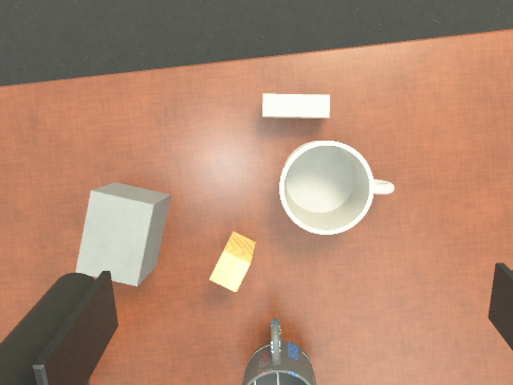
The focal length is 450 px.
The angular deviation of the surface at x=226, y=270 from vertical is 90 deg.
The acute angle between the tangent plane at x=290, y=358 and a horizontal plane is 89 deg.
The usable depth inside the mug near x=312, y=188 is 3.3 inches.
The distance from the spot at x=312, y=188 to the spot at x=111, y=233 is 8.8 inches.
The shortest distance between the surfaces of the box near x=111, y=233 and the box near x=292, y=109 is 5.5 inches.
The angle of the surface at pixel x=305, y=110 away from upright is 89 deg.
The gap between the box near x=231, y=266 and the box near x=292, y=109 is 5.4 inches.
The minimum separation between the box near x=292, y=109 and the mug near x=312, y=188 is 0.9 inches.
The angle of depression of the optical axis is 81 deg.
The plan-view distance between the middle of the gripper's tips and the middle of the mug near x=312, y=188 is 1.6 inches.
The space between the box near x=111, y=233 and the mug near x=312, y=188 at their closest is 5.1 inches.
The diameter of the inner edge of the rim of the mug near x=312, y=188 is 3.3 inches.
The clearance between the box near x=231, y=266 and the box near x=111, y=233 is 2.8 inches.
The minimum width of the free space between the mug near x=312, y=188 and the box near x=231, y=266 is 2.4 inches.
